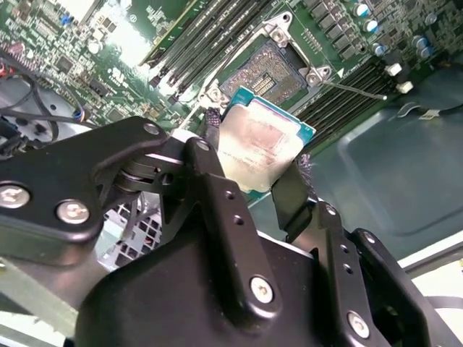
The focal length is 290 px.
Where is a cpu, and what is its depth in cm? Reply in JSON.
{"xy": [264, 144], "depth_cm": 14.4}
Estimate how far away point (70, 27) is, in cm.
23.0
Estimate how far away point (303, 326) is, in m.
0.067
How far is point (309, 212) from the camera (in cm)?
12.4
